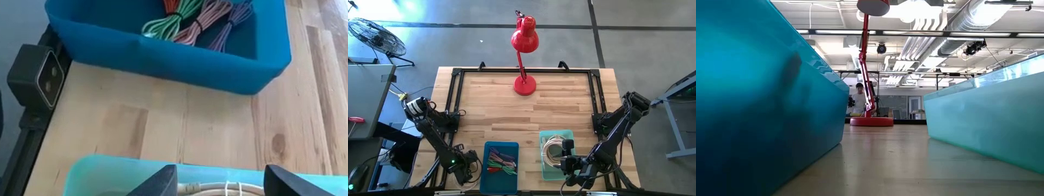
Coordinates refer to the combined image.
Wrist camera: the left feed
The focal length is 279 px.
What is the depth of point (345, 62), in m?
0.42
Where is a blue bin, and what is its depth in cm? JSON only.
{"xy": [167, 58], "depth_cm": 29.9}
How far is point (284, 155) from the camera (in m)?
0.32
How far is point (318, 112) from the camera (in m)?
0.37
